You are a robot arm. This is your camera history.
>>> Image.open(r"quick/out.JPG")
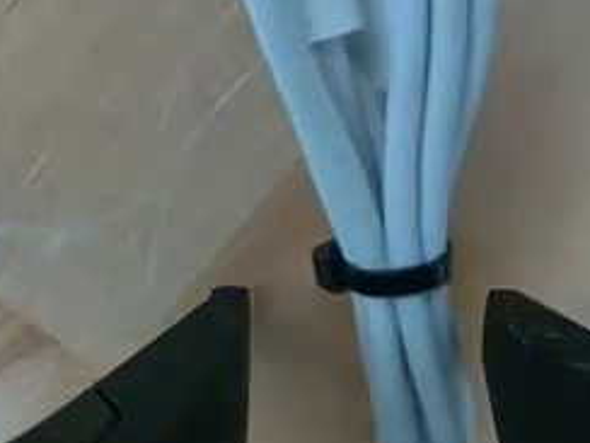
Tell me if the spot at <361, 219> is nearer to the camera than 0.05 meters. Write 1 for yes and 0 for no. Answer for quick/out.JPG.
0
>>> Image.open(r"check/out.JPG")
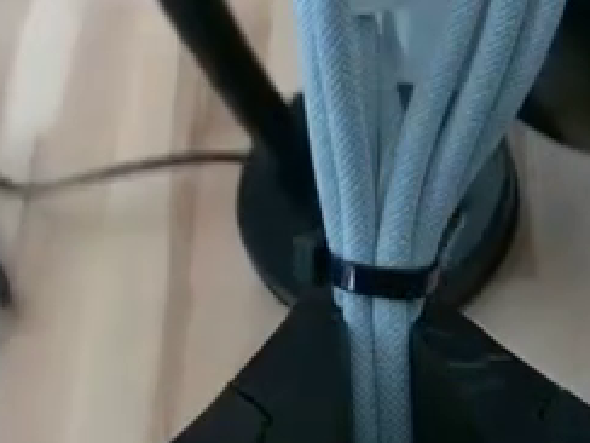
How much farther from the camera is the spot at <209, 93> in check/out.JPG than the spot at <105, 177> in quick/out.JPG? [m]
0.327 meters
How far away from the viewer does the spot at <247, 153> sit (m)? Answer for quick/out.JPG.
0.105 meters
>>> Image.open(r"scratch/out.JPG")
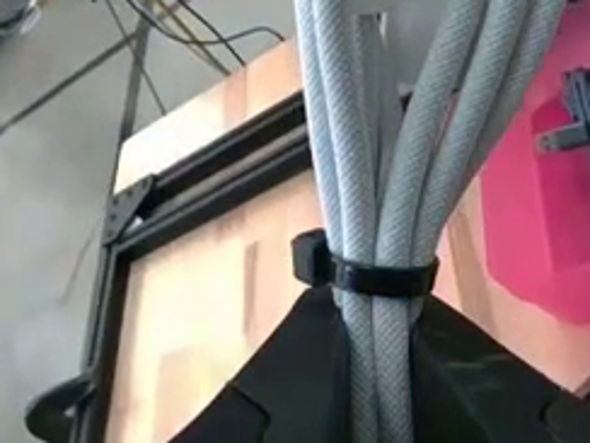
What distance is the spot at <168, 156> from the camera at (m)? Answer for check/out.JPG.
0.419 meters
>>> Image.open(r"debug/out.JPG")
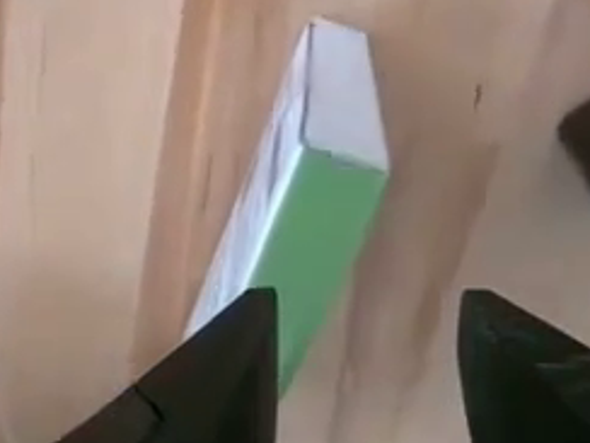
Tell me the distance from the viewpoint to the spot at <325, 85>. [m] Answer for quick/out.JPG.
0.091 meters
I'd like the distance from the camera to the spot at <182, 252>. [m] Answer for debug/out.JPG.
0.228 meters
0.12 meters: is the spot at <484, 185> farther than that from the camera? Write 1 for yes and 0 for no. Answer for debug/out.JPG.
1
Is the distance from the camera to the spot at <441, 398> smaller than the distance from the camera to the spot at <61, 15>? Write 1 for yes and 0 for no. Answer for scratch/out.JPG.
1
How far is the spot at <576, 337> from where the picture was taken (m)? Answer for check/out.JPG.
0.316 meters
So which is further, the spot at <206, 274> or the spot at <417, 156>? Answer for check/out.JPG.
the spot at <206, 274>
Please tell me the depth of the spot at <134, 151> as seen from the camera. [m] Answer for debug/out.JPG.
0.212 meters
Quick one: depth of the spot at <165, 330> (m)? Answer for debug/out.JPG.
0.241 meters
